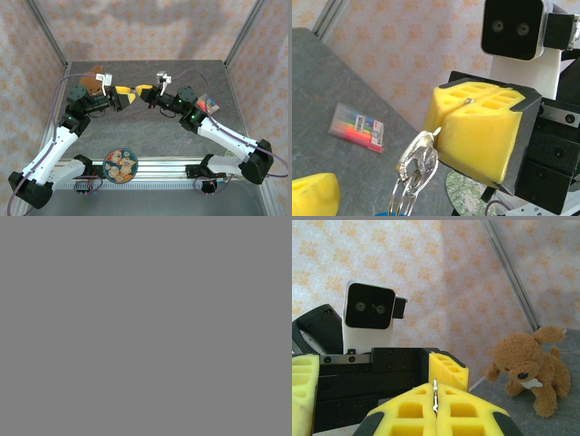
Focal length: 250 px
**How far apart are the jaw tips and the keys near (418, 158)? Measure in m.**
0.019 metres.

